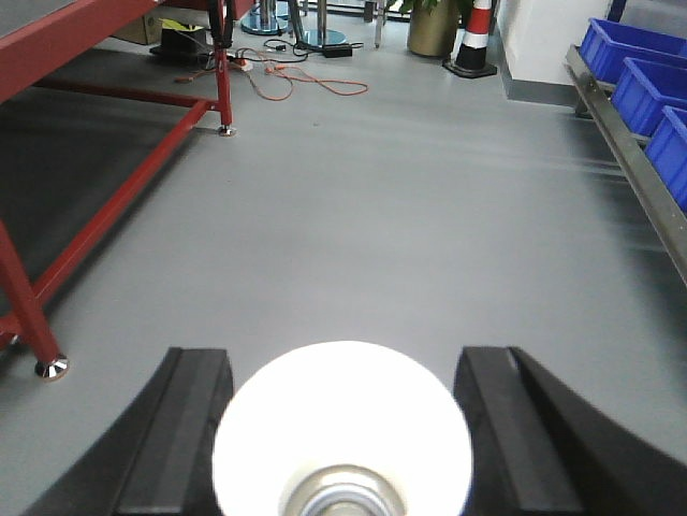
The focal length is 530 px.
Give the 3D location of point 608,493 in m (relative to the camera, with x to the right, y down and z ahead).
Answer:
(0.040, 0.038, 0.081)

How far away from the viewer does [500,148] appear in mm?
2505

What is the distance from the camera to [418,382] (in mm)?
149

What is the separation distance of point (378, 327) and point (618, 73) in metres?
1.592

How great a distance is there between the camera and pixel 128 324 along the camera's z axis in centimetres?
153.5

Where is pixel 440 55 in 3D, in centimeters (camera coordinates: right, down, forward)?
(61.1, -116.2, 334.4)

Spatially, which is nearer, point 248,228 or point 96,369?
point 96,369

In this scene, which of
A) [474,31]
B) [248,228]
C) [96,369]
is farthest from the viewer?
[474,31]

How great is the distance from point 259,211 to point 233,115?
0.777 m

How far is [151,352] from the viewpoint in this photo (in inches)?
57.69

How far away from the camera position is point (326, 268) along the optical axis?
1779 mm

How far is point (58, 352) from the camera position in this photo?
1.378m

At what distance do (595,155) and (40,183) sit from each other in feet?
7.805

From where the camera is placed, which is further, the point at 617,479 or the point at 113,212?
the point at 113,212

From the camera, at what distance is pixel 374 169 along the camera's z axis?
89.79 inches

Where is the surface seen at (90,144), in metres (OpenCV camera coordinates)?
(-1.060, -0.404, 2.247)

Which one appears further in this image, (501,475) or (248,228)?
(248,228)

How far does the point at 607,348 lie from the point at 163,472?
5.716 ft

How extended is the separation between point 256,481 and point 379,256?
68.69 inches

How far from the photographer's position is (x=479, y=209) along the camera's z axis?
2108mm

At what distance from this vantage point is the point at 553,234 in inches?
79.32

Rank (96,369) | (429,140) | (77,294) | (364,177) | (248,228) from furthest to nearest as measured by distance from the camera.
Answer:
(429,140)
(364,177)
(248,228)
(77,294)
(96,369)

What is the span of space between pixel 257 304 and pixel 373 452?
1519 mm
